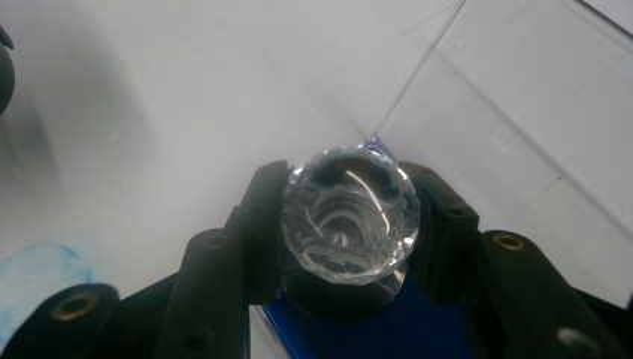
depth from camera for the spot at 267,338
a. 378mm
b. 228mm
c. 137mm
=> c
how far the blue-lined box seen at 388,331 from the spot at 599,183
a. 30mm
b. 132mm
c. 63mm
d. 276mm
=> b
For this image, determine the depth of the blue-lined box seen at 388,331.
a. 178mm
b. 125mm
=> b
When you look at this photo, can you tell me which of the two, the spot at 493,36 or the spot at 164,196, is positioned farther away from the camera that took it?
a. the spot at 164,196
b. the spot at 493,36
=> b
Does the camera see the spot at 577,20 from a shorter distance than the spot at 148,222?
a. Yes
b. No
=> b
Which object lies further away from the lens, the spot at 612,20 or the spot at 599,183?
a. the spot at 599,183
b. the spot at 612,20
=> b
